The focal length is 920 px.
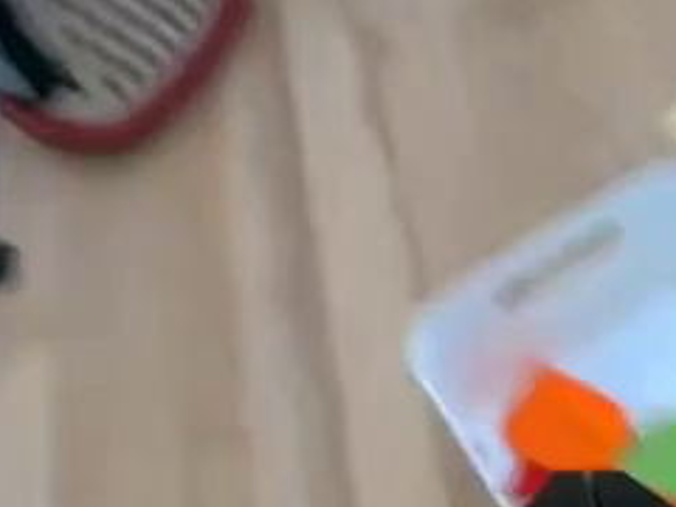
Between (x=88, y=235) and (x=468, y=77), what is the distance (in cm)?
21.3

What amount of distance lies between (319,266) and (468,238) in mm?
73

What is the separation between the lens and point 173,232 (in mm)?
485

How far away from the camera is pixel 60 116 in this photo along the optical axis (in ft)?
1.74

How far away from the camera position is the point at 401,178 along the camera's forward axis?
0.46m

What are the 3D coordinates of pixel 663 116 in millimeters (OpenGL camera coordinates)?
(157, 67, -431)

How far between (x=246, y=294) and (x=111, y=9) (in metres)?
0.18

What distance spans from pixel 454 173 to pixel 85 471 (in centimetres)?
22.0

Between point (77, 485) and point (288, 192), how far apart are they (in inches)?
6.75

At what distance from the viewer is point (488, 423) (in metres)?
0.37

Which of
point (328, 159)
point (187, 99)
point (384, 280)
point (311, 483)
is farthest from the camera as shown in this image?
point (187, 99)

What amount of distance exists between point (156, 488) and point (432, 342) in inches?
6.12

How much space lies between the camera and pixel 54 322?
1.566 ft

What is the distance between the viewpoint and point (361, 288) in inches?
16.96

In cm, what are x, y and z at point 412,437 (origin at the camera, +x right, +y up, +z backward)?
(3.2, -7.8, -38.2)

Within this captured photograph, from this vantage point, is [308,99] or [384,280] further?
[308,99]

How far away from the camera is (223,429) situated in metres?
0.41

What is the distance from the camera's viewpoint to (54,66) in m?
0.52

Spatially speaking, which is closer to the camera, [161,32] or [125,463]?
[125,463]

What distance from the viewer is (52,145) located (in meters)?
0.54

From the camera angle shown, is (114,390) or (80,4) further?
(80,4)

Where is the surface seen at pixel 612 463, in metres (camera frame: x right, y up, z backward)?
(0.099, -0.076, -0.315)

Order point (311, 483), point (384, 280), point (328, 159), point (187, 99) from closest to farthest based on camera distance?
point (311, 483) < point (384, 280) < point (328, 159) < point (187, 99)
